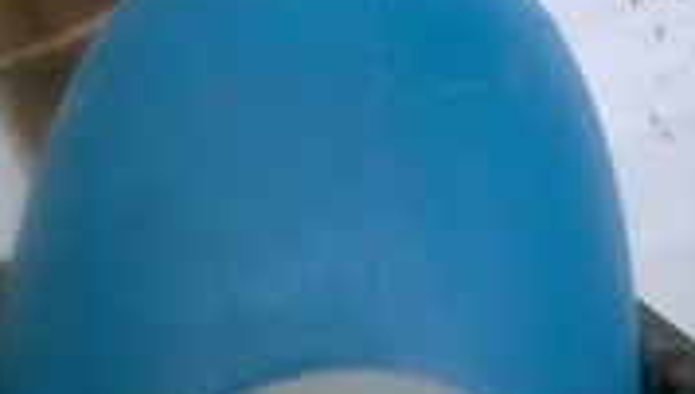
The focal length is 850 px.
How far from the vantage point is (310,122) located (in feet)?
0.256

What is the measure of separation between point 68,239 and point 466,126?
0.126 ft

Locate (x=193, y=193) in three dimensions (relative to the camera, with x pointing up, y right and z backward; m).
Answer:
(0.000, -0.014, -0.075)

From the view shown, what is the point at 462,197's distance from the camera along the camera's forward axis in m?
0.079

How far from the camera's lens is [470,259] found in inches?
3.03

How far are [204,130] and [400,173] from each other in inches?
0.70

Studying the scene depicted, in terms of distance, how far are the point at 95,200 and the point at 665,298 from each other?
1.552 feet

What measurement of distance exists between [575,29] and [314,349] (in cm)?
43.9

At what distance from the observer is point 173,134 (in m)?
0.077

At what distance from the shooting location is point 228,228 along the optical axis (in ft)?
0.240

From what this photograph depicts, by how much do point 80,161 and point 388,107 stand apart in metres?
0.029

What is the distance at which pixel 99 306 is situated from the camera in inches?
2.84

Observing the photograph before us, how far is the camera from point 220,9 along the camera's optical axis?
3.29 inches

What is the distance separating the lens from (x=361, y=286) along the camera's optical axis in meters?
0.072

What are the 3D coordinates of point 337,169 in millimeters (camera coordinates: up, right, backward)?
(2, -1, -76)

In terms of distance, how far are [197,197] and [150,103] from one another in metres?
0.011

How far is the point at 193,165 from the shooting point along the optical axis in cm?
7.6

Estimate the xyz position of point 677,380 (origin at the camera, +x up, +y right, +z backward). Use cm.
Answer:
(-1.8, 3.2, -8.9)
